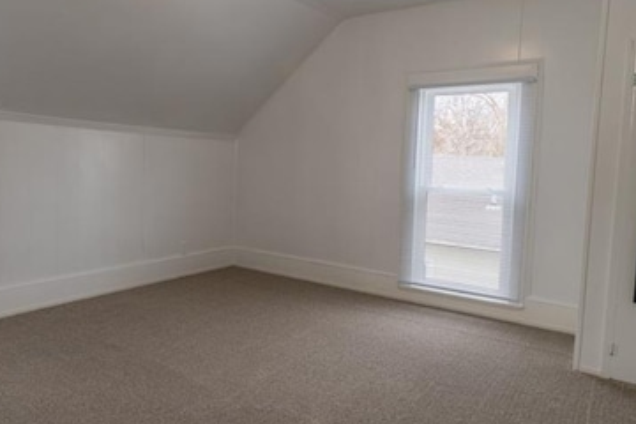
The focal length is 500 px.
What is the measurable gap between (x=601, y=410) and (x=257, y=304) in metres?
2.49

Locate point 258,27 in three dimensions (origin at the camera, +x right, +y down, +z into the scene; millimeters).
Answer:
(-534, -1619, 4259)

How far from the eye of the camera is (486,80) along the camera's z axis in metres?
4.26

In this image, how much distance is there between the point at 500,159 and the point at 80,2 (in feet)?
11.4

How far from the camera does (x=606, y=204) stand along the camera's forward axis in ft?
10.7

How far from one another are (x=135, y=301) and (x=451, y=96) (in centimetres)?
331

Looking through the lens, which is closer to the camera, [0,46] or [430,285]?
[0,46]

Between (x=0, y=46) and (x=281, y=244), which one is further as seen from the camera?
(x=281, y=244)

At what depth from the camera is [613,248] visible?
3.24 m

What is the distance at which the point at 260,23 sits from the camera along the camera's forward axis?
4225mm

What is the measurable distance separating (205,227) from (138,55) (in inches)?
87.5

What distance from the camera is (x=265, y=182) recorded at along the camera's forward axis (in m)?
5.58

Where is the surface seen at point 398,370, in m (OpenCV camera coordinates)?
(0.47, 0.96, 3.18)

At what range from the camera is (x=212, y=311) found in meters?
4.04

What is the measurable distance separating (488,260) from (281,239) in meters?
2.11

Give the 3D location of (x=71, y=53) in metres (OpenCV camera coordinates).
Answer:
(-1.81, -1.16, 3.40)

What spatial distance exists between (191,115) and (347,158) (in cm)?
163

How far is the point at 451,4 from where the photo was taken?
437 centimetres

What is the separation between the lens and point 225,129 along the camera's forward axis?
5.51 m

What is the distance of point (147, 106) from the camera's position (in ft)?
14.4

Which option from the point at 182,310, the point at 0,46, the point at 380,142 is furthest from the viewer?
the point at 380,142

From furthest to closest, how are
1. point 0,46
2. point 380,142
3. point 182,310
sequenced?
1. point 380,142
2. point 182,310
3. point 0,46

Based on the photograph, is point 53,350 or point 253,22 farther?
point 253,22
